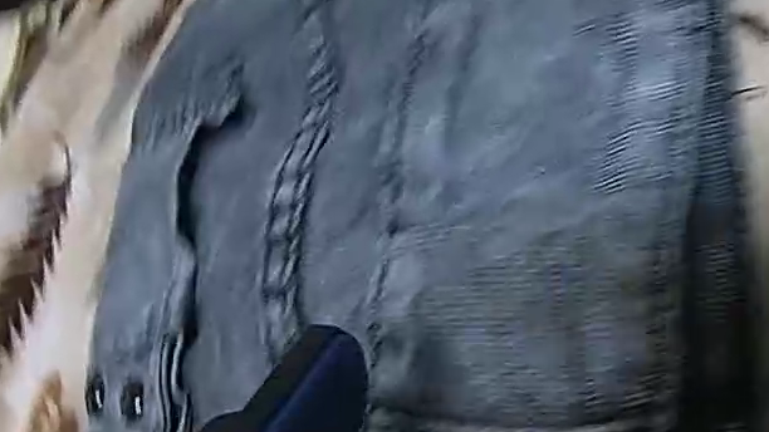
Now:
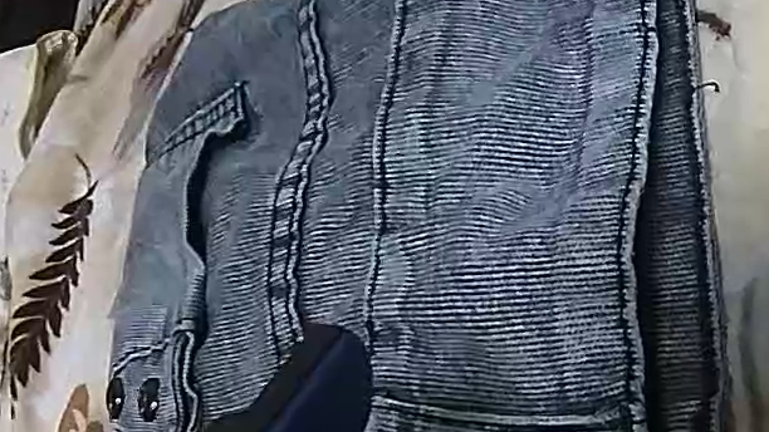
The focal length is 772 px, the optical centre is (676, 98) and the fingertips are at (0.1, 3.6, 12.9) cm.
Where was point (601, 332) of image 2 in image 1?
[629, 340]
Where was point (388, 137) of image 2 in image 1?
[403, 131]
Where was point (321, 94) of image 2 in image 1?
[325, 83]
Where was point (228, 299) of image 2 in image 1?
[220, 296]
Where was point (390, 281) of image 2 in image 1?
[398, 283]
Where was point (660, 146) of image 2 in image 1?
[697, 151]
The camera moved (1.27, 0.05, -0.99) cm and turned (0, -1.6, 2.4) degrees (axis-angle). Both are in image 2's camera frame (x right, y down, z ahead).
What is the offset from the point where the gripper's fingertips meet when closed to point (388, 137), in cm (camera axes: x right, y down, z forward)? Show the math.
Same point in image 1: (403, 131)
Lens distortion: small
Corrected for the turn = (403, 131) rotated by (0, 1.6, -2.4) degrees = (429, 142)
Disparity in x = 429 − 388 = 41 px
Pixels from centre = 429 − 676 = -247 px
Depth = (focal length × move right − pixels from centre × move ahead) / disparity = (772 × 1.27 − (-247) × (-0.99)) / 41 = (980.44 − 244.53) / 41 = 735.91 / 41 = 17.9 cm
Right of the camera ≈ -7.0 cm
Down from the camera ≈ 1.0 cm
From the fingertips = (right, down, depth) − fingertips = (-7.0, 1.0, 17.9) − (0.1, 3.6, 12.9) = (-7.1, -2.6, 5.0) cm
Between the fingers? no
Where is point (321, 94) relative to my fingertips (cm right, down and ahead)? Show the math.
Same point in image 1: (325, 83)
Lens distortion: too large to triangulate
Depth ≈ 20.0 cm
Right of the camera ≈ -10.0 cm
Down from the camera ≈ -0.1 cm
From the fingertips = (right, down, depth) − fingertips = (-10.0, -0.1, 20.0) − (0.1, 3.6, 12.9) = (-10.1, -3.7, 7.1) cm
Between the fingers? no
